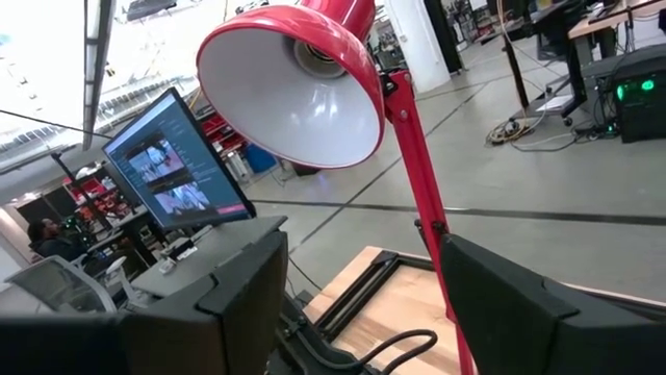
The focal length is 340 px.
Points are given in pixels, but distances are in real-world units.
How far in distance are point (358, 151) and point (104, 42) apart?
12.824 feet

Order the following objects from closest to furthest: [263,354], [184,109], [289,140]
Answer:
[263,354] < [289,140] < [184,109]

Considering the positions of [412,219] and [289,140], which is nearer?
[289,140]

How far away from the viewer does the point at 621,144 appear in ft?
8.577

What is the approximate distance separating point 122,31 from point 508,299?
18.265 feet

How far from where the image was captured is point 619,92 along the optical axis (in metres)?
2.507

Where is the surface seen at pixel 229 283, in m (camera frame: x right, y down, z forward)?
(-0.021, 0.019, 0.069)

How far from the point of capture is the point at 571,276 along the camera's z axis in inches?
70.07

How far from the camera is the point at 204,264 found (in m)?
1.337

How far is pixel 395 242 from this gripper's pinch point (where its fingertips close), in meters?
2.826

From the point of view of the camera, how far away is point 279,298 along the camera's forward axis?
9.4cm

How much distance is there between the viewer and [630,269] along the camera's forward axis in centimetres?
166.2

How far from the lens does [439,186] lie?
3.374 m

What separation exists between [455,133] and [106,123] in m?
4.708

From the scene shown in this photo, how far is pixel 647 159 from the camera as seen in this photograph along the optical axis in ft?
7.608

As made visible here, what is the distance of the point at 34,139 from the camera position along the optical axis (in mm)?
4309

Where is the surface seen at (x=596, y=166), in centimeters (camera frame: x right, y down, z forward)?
(197.0, -17.7, 250.8)

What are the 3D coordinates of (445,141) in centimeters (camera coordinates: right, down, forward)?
(143.6, -62.4, 432.7)

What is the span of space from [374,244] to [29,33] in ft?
13.226

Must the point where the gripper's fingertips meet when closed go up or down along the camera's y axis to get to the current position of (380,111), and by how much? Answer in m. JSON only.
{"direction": "up", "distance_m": 0.062}

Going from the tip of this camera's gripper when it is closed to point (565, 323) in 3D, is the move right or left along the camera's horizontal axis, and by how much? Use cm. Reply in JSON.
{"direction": "right", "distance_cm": 2.9}

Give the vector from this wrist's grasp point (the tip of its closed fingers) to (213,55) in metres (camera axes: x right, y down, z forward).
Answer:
(-0.081, -0.097, 0.089)

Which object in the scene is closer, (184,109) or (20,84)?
(184,109)

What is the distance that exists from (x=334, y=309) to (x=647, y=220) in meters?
2.020

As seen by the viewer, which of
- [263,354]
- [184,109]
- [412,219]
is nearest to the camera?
[263,354]

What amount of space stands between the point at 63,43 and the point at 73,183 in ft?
5.598
